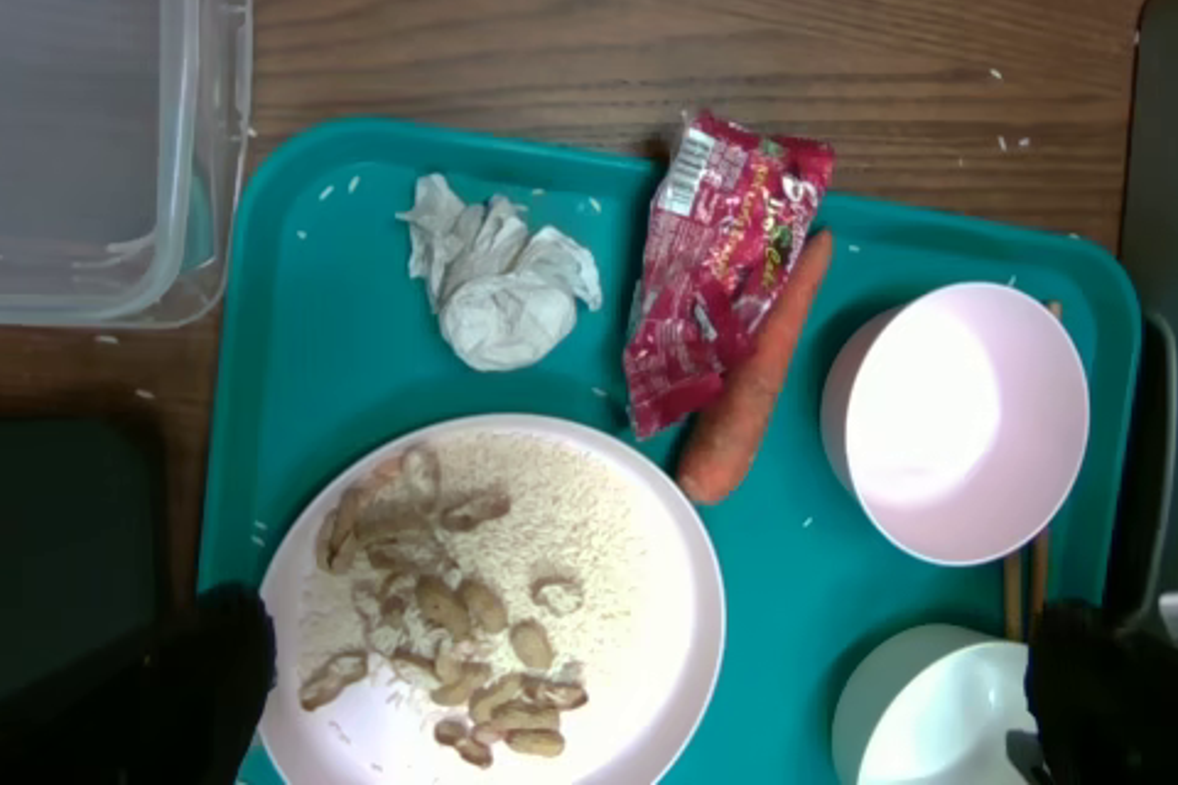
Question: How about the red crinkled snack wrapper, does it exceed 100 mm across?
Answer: No.

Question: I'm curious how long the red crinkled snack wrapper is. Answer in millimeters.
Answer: 128 mm or so.

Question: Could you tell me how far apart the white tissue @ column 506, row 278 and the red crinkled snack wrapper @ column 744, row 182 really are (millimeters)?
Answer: Approximately 101 mm.

